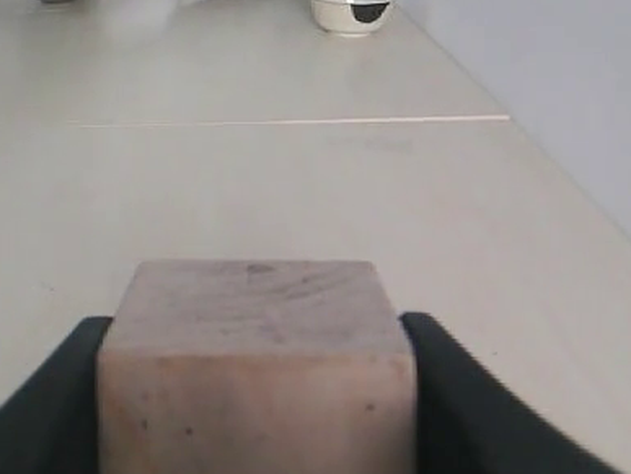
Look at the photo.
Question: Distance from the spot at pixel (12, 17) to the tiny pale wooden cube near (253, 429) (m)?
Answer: Measured in 3D, the distance from the tiny pale wooden cube near (253, 429) to the spot at pixel (12, 17) is 1.078 meters.

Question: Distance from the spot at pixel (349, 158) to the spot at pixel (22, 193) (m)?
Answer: Measured in 3D, the distance from the spot at pixel (22, 193) to the spot at pixel (349, 158) is 0.282 meters.

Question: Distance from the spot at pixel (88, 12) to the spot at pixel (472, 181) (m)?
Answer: Measured in 3D, the distance from the spot at pixel (472, 181) to the spot at pixel (88, 12) is 0.647 meters.

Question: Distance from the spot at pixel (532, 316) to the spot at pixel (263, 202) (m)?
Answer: Measured in 3D, the distance from the spot at pixel (263, 202) to the spot at pixel (532, 316) is 0.221 meters.

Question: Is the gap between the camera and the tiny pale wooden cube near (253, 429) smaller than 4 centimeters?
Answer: No.

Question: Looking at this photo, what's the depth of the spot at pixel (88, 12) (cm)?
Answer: The distance from the camera to the spot at pixel (88, 12) is 107.6 centimeters.

